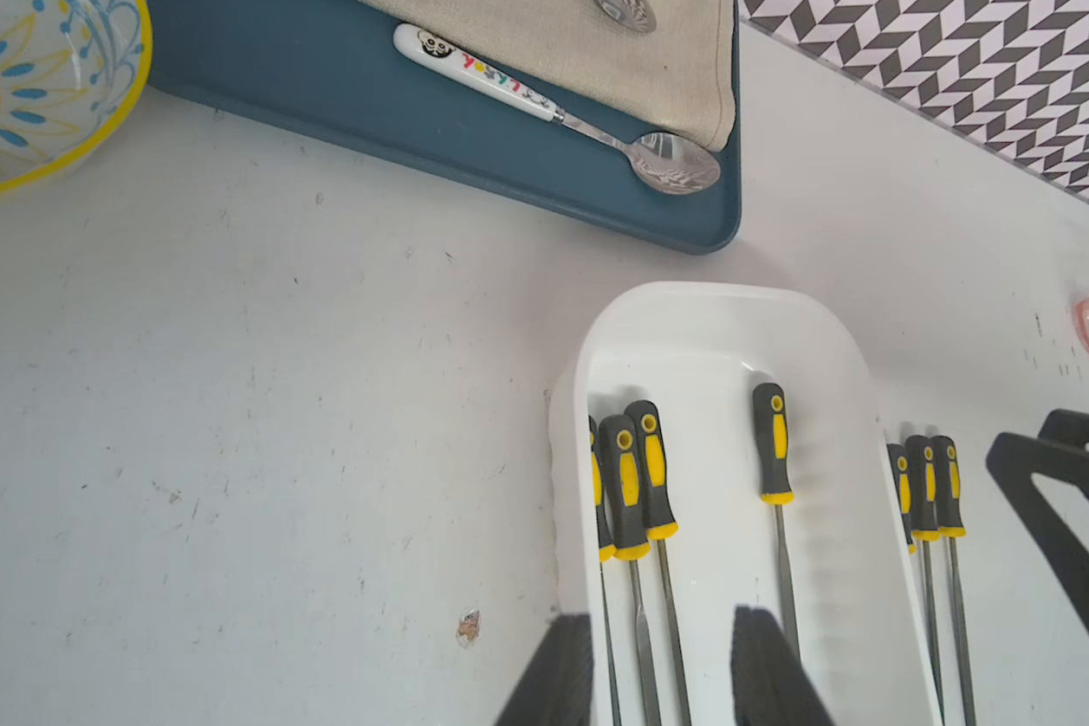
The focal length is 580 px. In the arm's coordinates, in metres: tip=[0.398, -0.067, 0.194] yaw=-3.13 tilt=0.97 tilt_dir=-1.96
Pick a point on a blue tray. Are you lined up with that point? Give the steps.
Blue tray: at (265, 44)
Where the gripper would land if lowered vertically: (406, 573)
Offset right in the image ≈ -0.095 m
Offset up in the image ≈ 0.218 m
Image right, in the arm's axes = (cos(yaw), sin(yaw)) = (cos(-3.13), sin(-3.13)) = (-1.000, -0.012)
Image up, in the arm's axes = (-sin(yaw), cos(yaw)) = (0.012, -1.000)
Move = offset right × image right + offset up × image up = -0.095 × (-1.000, -0.012) + 0.218 × (0.012, -1.000) = (0.098, -0.217) m
Target = tip + move = (0.398, -0.067) + (0.098, -0.217) = (0.496, -0.284) m
Distance to move = √(0.098² + (-0.217)²) = 0.238 m
Lined up (within 0.02 m)? 0.238 ≥ 0.02, so no
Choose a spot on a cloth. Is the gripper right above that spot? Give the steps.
Cloth: at (519, 15)
Where the gripper would land if lowered vertically: (406, 573)
Offset right in the image ≈ 0.023 m
Offset up in the image ≈ 0.280 m
Image right, in the arm's axes = (cos(yaw), sin(yaw)) = (cos(-3.13), sin(-3.13)) = (-1.000, -0.012)
Image up, in the arm's axes = (-sin(yaw), cos(yaw)) = (0.012, -1.000)
Move = offset right × image right + offset up × image up = 0.023 × (-1.000, -0.012) + 0.280 × (0.012, -1.000) = (-0.020, -0.280) m
Target = tip + move = (0.398, -0.067) + (-0.020, -0.280) = (0.378, -0.347) m
Distance to move = √((-0.020)² + (-0.280)²) = 0.281 m
Lined up (within 0.02 m)? 0.281 ≥ 0.02, so no
